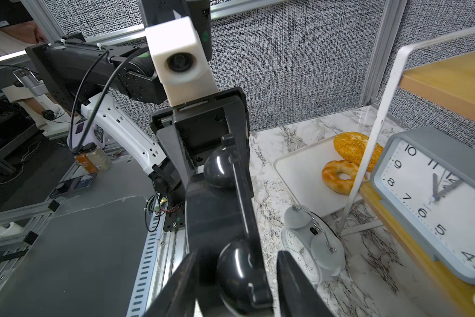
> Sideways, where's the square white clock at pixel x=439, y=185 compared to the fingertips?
right by 23 cm
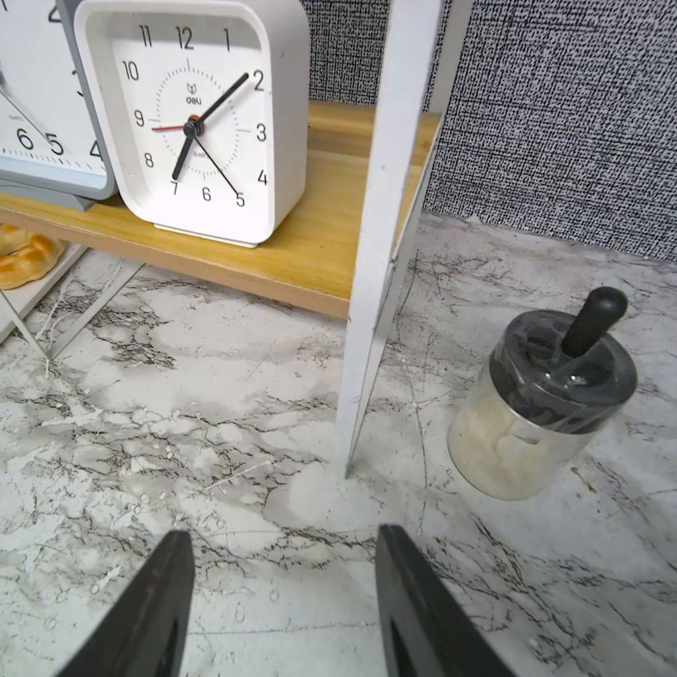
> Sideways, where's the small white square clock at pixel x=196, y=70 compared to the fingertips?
left by 4 cm
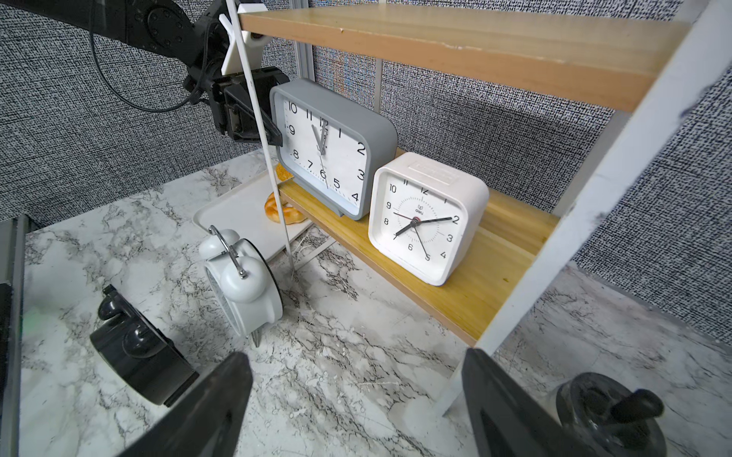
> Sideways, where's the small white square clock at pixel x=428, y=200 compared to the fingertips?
right by 6 cm
